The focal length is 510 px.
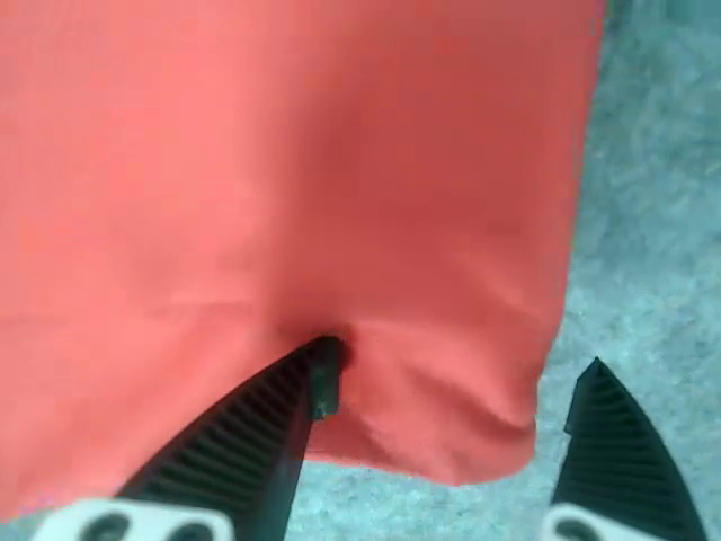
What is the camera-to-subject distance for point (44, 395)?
0.150 meters

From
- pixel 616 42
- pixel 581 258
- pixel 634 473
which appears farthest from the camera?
pixel 581 258

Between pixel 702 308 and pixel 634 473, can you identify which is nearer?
pixel 634 473

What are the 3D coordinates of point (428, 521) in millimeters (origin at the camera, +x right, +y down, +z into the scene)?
(21, 88, 179)

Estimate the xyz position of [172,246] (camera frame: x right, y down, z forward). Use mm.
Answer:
(-51, -6, 132)

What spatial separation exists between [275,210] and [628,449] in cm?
8.9

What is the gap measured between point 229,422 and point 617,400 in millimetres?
76

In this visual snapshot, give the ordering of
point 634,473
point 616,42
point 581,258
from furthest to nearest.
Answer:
point 581,258 → point 616,42 → point 634,473

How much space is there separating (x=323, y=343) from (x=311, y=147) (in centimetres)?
4.8

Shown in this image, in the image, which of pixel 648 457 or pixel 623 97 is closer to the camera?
pixel 648 457

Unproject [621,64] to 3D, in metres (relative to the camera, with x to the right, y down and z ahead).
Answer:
(0.053, -0.043, 0.107)

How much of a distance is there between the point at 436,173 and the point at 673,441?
0.120m

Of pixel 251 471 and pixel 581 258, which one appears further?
pixel 581 258

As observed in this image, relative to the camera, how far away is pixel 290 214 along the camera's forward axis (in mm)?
124

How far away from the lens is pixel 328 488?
0.555ft

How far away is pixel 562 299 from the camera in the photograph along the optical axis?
13.1cm

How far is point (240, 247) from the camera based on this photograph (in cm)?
12.9

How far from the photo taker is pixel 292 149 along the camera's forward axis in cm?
11.7

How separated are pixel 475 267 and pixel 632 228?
0.040 metres

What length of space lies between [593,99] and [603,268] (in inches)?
1.71

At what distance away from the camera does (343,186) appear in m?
0.120

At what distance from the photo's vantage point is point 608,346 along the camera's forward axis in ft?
0.469

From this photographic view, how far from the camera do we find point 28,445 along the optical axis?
15.5 cm
